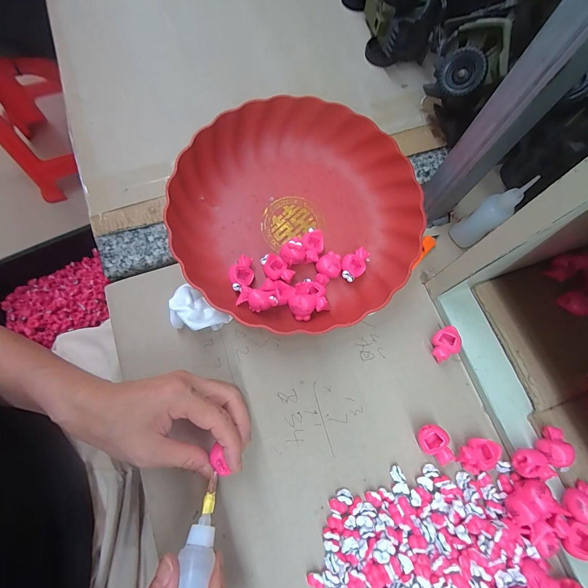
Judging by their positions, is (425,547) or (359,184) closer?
(425,547)

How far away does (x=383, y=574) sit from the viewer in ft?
0.817

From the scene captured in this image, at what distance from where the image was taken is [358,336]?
324 millimetres

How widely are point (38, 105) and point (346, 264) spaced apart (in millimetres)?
1406

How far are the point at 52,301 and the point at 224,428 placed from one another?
37.69 inches

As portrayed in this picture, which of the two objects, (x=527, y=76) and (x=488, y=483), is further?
(x=488, y=483)

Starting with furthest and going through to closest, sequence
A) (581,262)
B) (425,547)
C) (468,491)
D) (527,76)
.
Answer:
(581,262), (468,491), (425,547), (527,76)

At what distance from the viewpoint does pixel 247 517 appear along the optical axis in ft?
0.883

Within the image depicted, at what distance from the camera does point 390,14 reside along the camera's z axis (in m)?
0.377

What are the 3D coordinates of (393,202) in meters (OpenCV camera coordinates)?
(0.110, -0.101, 0.345)

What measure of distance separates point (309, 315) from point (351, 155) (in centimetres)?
19.6

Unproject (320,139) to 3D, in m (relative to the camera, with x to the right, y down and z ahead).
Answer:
(0.030, -0.178, 0.360)

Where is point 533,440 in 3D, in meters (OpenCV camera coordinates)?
(0.219, 0.134, 0.286)

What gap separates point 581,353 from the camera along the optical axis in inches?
12.13

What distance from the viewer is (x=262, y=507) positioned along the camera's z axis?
27.3 centimetres

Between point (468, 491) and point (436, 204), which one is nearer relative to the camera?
point (468, 491)

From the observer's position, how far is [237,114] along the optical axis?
32.6 centimetres

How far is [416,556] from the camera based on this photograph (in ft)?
0.810

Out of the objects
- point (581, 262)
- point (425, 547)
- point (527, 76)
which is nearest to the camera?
point (527, 76)

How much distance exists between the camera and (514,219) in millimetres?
215

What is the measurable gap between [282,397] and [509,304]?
249 millimetres

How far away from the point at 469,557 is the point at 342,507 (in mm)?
100

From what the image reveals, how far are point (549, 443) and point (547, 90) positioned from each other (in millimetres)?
280
